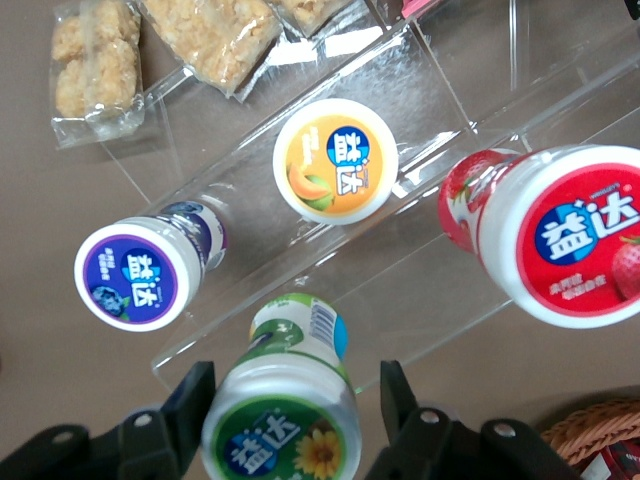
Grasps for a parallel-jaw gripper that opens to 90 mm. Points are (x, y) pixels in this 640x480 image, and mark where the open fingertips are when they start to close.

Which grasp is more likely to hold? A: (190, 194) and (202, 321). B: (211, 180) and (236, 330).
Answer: A

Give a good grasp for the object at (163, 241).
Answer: [[114, 201], [202, 316]]

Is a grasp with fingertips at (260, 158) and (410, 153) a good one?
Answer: Yes

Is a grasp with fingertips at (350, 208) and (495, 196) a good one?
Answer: No

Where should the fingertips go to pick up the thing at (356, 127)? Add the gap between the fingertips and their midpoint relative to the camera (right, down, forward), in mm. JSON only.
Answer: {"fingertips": [[261, 162], [409, 160]], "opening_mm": 75, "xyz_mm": [5, -40, 195]}

